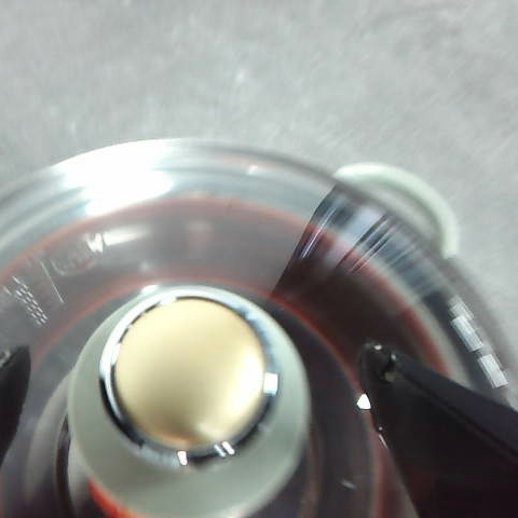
estimated depth of the knob at (189, 373): 5.0 inches
